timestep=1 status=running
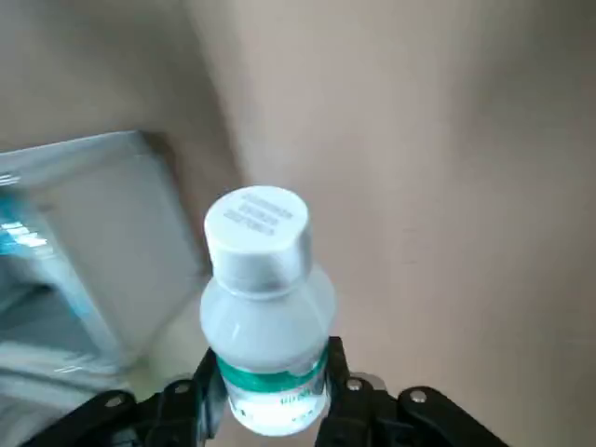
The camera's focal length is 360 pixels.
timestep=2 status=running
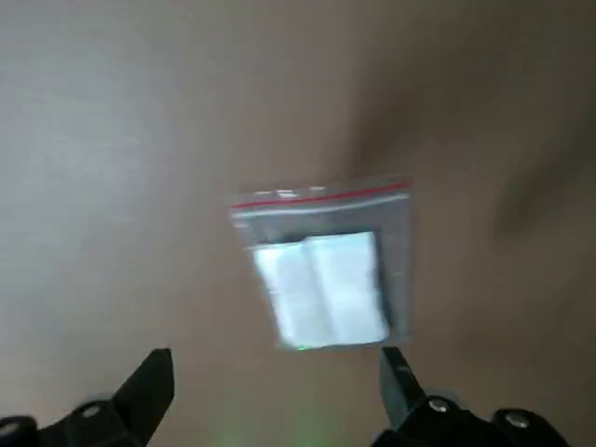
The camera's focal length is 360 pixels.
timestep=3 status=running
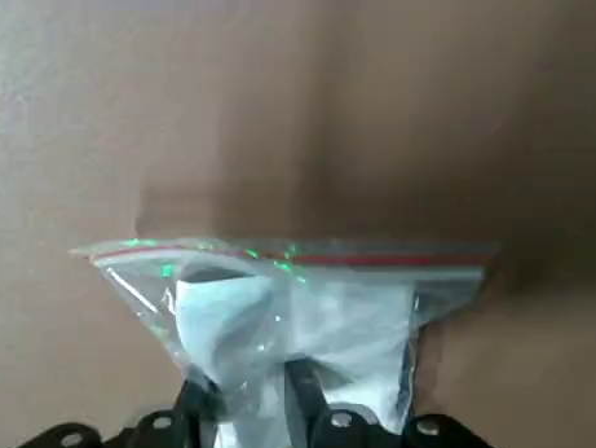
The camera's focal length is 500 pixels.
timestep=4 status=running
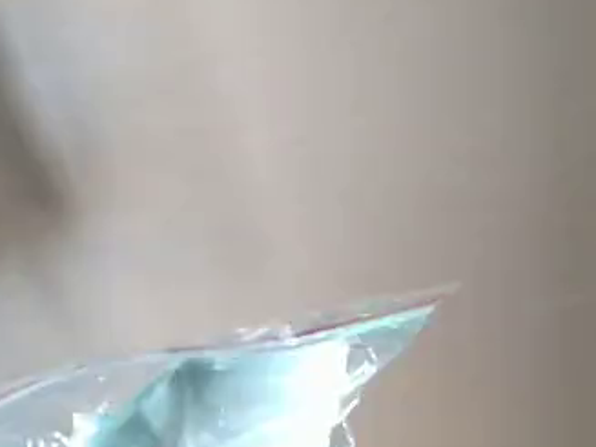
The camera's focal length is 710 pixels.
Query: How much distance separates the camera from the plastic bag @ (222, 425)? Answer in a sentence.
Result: The camera is 16.1 centimeters from the plastic bag @ (222, 425).
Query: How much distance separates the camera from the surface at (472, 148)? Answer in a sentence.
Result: Its depth is about 30.9 centimeters.
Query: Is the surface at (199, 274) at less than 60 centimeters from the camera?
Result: Yep
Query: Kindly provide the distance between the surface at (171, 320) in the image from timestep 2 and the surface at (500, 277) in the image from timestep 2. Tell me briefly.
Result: Approximately 21.9 centimeters.
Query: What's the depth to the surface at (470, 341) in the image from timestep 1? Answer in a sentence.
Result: The camera is 28.6 centimeters from the surface at (470, 341) in the image from timestep 1.
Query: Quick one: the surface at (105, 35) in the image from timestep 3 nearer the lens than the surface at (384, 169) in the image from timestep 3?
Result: Yep
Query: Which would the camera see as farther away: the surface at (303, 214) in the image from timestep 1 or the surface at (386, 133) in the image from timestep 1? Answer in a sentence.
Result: The surface at (386, 133) in the image from timestep 1 is the more distant one.
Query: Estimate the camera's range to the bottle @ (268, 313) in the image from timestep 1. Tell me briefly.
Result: Around 10.2 centimeters.
